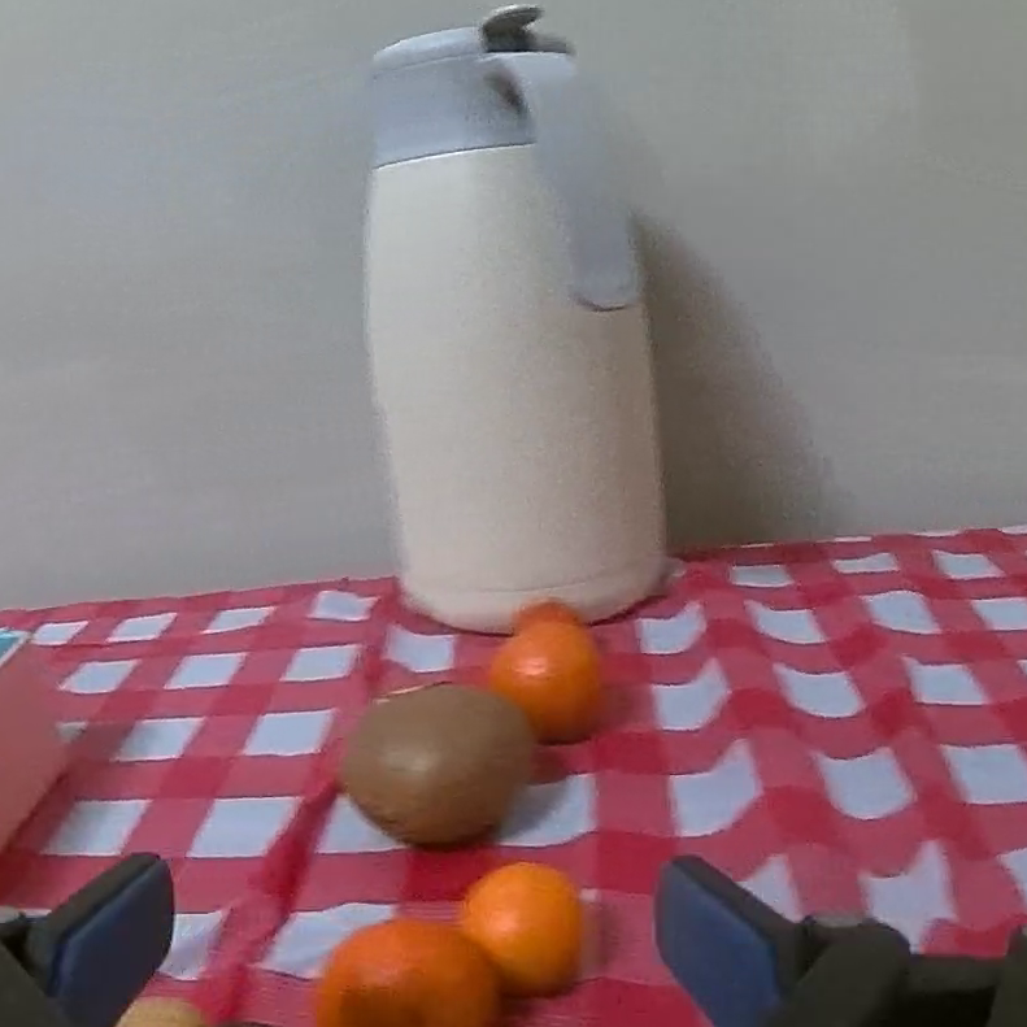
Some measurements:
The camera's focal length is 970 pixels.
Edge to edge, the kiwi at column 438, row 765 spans 5 cm.
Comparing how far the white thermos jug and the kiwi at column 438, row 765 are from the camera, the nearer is the kiwi.
